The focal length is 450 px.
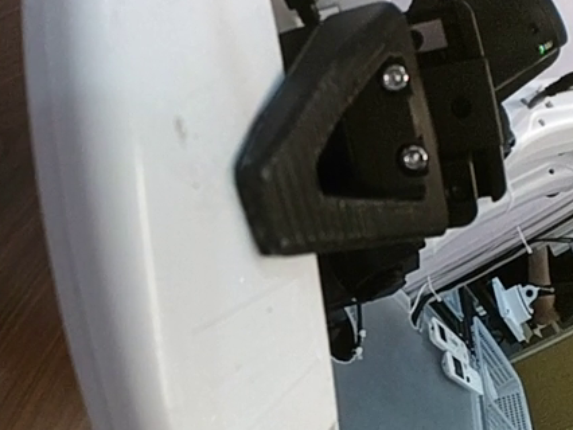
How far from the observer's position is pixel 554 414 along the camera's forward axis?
85.18 inches

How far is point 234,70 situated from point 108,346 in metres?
0.044

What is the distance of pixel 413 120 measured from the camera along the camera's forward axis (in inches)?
4.31

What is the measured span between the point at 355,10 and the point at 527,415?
125.7 centimetres

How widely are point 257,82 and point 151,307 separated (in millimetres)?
44

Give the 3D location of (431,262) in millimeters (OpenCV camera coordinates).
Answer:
(232, 74, 699)

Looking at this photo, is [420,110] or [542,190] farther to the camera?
[542,190]

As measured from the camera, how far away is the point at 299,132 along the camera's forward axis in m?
0.071

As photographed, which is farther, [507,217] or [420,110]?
[507,217]

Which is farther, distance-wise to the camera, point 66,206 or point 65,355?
point 65,355

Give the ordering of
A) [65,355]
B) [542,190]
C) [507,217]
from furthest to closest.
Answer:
[507,217], [542,190], [65,355]

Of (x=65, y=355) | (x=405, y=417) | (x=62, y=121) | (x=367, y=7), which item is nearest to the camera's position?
(x=62, y=121)

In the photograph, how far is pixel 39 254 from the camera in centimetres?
28.5

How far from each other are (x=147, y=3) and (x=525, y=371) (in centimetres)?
312.5

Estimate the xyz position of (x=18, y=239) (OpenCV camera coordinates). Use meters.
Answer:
(-0.186, 0.016, 0.277)

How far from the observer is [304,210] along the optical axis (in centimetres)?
7.1

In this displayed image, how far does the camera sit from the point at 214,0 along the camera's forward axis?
0.213ft

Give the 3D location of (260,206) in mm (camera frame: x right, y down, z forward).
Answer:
(-4, -1, 64)

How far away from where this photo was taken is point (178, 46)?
0.055m

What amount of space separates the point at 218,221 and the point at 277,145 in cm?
1.5

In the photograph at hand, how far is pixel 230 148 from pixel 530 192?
0.406 meters

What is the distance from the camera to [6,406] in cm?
21.1

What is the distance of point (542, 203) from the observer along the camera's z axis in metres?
0.596
